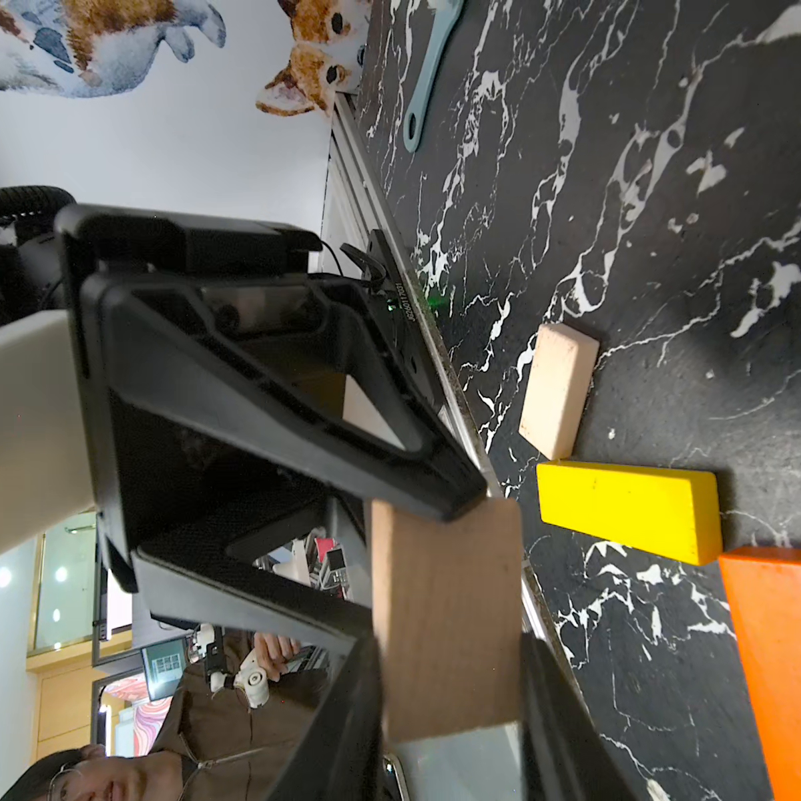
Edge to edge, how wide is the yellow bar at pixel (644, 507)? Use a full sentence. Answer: For the yellow bar at pixel (644, 507), the width is 1.3 in.
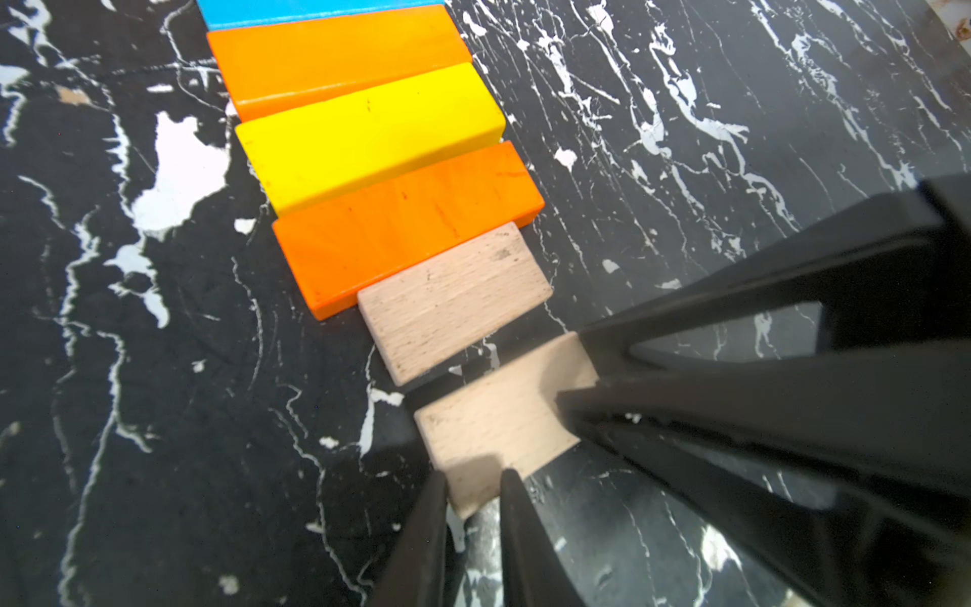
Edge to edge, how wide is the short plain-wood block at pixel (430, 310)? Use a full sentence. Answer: For the short plain-wood block at pixel (430, 310), the width is 1.1 in.
